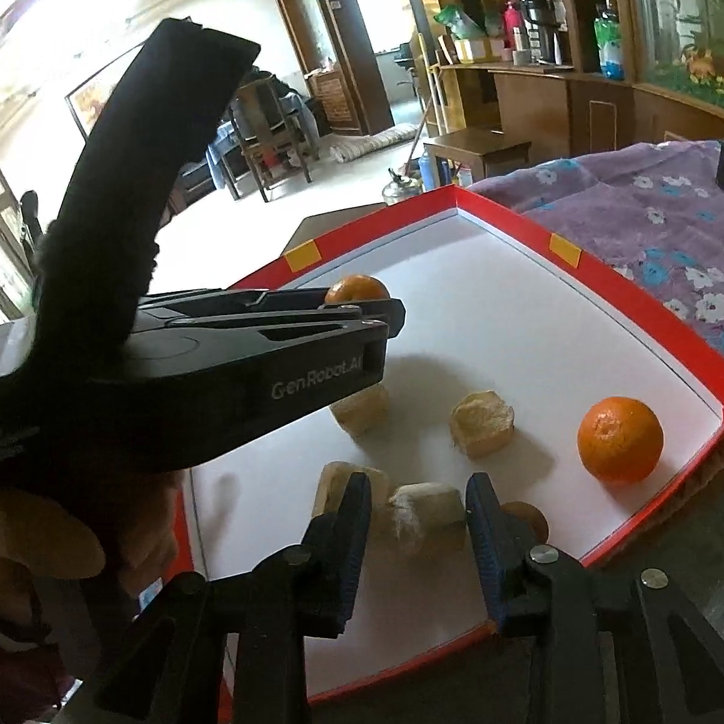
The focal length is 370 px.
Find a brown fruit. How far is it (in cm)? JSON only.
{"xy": [353, 288], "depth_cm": 16.9}
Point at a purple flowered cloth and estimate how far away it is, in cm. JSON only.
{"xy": [707, 258], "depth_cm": 20.1}
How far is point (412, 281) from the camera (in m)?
0.234
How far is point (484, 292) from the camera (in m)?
0.214
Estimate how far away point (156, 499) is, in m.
0.067
